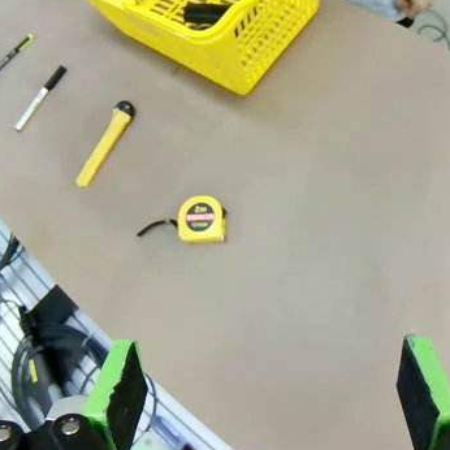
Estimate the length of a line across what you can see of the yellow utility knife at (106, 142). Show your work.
Real size ≈ 14.3 cm
Edge pixels: (83, 186), (129, 101)
Apparent size = √((129 − 83)² + (186 − 101)²) = 97 px
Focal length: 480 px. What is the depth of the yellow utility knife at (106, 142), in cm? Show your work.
Depth = focal length × real size ÷ apparent size = 480 × 14.3 ÷ 97 = 70.8 cm
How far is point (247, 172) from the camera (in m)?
0.620
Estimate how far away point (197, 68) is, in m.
0.652
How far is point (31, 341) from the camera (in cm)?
72.4
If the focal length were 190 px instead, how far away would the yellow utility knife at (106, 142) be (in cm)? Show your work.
Depth = focal length × real size ÷ apparent size = 190 × 14.3 ÷ 97 = 28.0 cm
